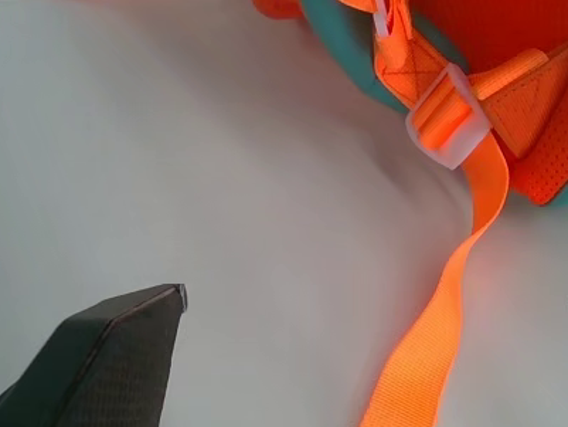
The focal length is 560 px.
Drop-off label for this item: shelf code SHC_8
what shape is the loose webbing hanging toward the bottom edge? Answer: It's a long flat strip with a slight twist and curve.
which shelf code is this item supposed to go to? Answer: It should go to shelf code SHC_8.
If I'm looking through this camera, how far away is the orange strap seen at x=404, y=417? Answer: 15.7 centimeters
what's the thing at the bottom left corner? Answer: Dark gripper finger
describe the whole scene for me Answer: An orange and teal item, possibly a bag or harness, sits at the top right on a plain pale grey surface. A translucent buckle holds webbing on it, and a loose orange strap trails down to the bottom edge. A dark gripper finger pokes in at the lower left.
